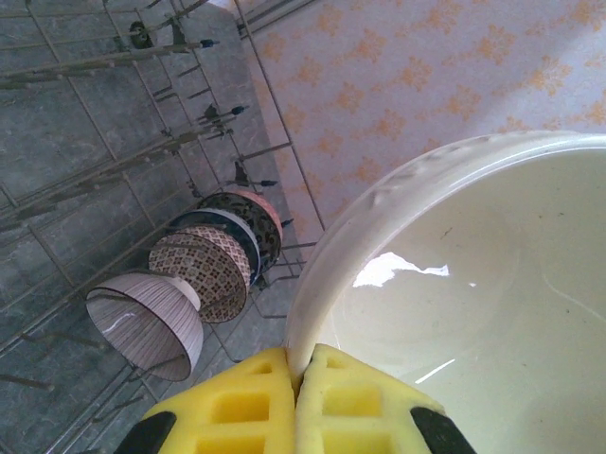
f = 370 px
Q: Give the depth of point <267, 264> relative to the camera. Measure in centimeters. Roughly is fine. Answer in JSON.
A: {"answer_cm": 47}
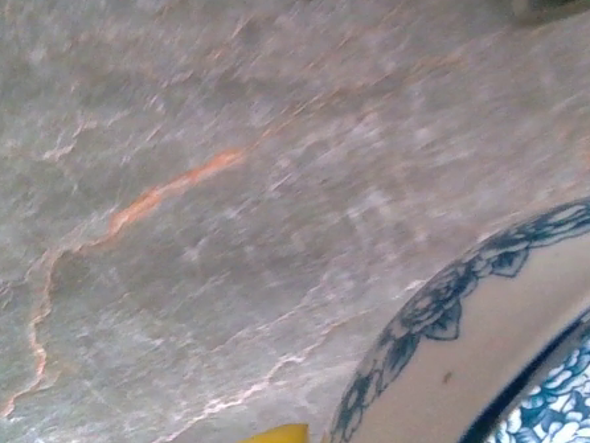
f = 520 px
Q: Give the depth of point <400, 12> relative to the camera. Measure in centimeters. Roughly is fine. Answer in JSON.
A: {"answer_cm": 22}
